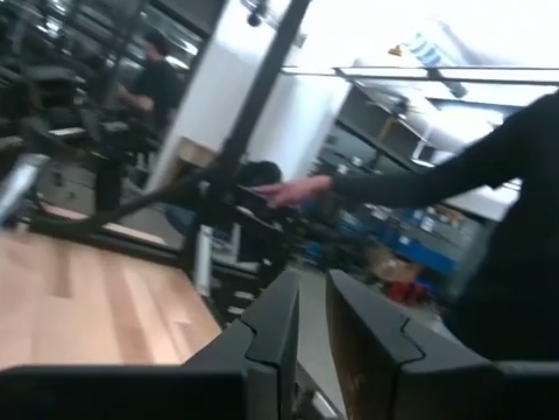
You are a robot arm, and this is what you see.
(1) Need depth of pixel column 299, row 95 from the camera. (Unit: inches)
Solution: 192.4 in
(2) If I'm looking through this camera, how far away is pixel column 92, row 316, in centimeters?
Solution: 48.9 cm
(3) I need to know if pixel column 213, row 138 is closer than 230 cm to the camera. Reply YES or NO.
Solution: NO
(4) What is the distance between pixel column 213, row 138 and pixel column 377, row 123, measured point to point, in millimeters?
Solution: 2358 mm
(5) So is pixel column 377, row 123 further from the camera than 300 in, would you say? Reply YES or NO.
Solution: NO
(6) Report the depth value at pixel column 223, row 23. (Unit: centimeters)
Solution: 472.0 cm
